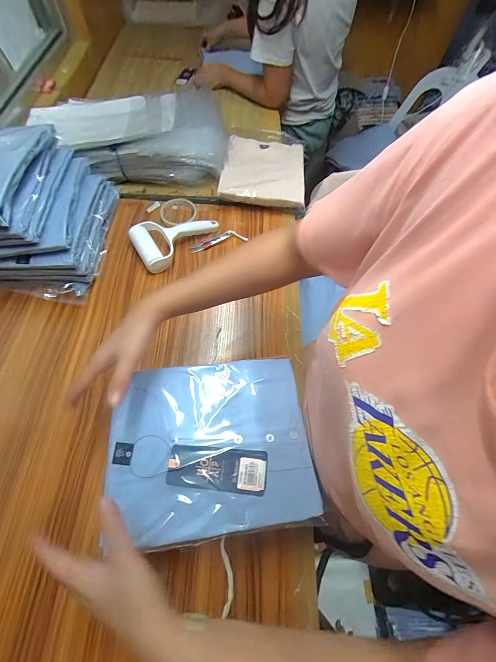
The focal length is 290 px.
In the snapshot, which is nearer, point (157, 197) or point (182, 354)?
point (182, 354)

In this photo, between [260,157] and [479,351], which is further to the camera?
[260,157]

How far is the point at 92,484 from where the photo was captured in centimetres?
43.9

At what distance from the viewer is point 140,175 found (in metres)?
0.713

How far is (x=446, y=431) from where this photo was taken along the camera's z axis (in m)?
0.176

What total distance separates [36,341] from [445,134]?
25.12 inches

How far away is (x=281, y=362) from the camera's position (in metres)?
0.438

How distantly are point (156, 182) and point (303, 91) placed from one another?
2.041 feet

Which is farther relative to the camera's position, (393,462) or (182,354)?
(182,354)

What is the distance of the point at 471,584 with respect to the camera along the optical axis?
16.0 cm

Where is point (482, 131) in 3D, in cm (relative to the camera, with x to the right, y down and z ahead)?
(13.9, -11.8, 17.3)

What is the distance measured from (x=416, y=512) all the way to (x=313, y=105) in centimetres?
122.9

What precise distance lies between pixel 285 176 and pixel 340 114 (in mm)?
1468

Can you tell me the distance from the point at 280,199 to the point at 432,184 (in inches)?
21.23

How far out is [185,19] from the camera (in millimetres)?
1317

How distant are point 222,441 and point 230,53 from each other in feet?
4.604

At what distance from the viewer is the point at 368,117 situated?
1.829 m

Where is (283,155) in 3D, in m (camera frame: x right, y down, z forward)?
(0.100, -0.493, 0.821)

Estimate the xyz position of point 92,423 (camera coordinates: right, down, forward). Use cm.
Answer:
(-25.1, 15.0, 47.3)

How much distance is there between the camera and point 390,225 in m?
0.240

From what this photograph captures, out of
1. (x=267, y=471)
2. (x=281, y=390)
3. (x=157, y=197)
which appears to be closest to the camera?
(x=267, y=471)

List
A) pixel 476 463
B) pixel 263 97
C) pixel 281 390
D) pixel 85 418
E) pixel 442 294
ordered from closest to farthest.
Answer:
pixel 476 463
pixel 442 294
pixel 281 390
pixel 85 418
pixel 263 97

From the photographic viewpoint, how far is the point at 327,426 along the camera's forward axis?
1.076 ft
